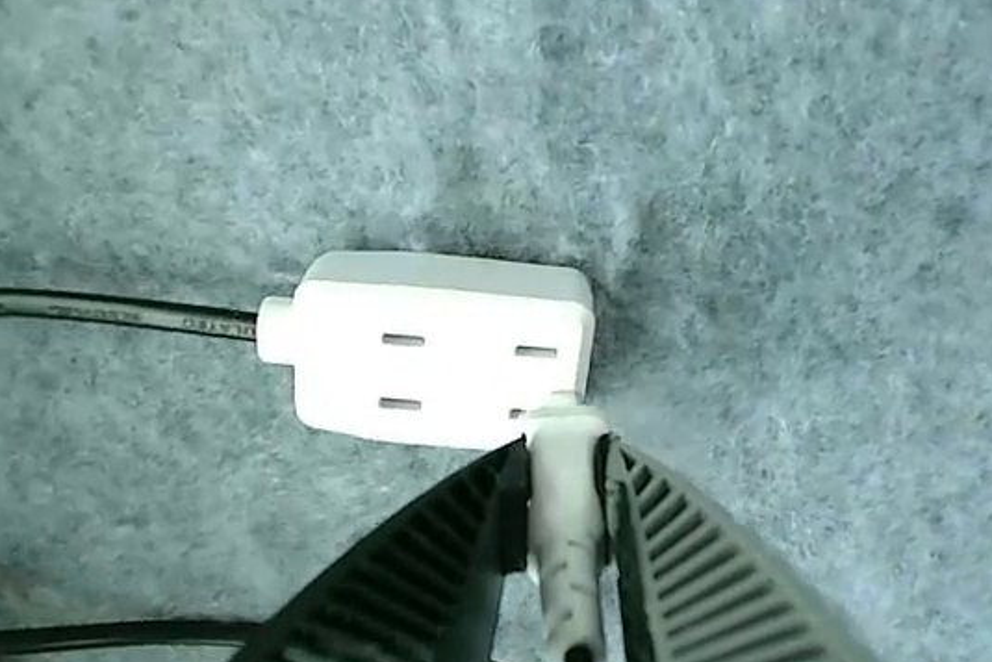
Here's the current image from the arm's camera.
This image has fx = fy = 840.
What is the direct line distance between the white two-prong plug near [564, 505] and the white outlet block near [440, 356]? Answer in centimeters.
Answer: 3.5 centimeters
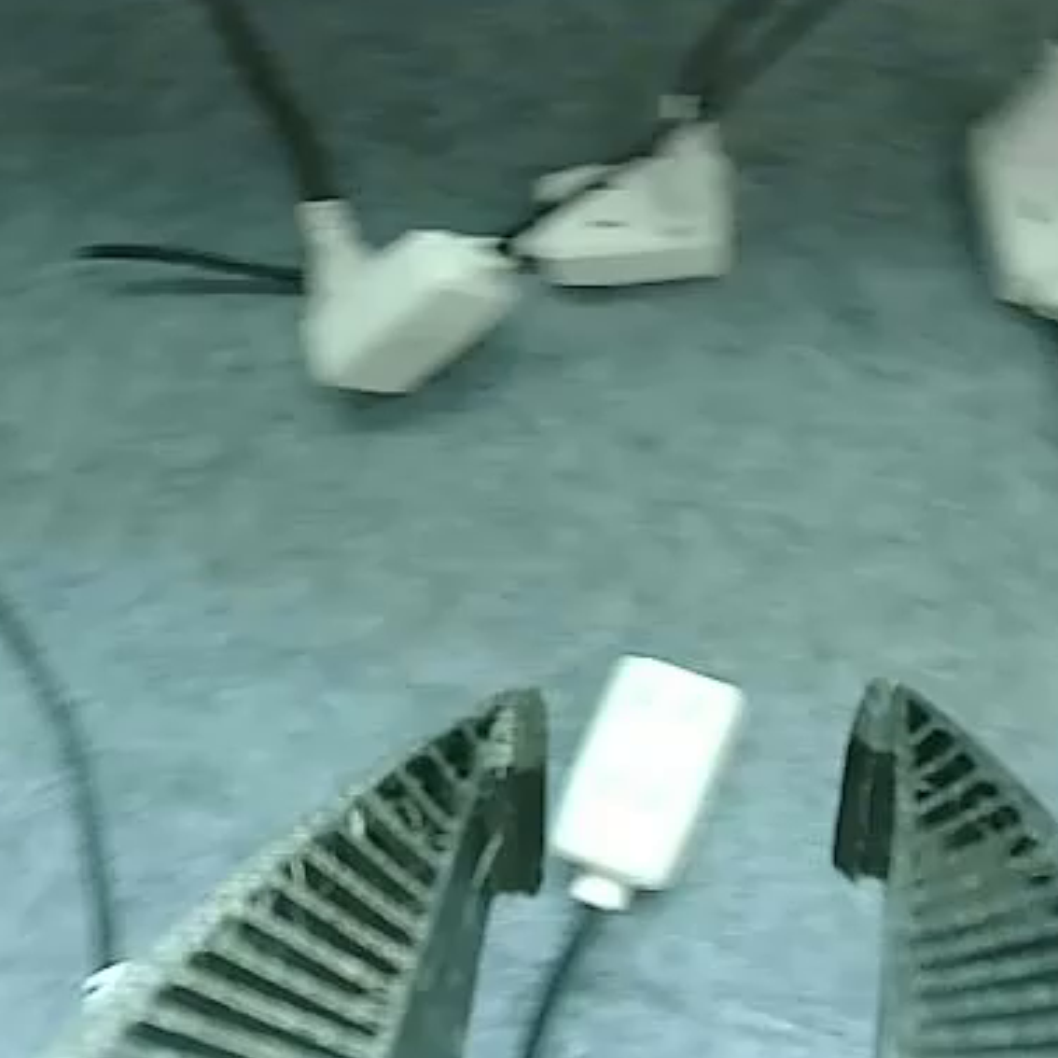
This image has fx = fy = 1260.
What is the direct line distance between the white outlet socket near [653, 776] and the white block near [636, 233]? Answer in centimeters.
Answer: 15.1 centimeters
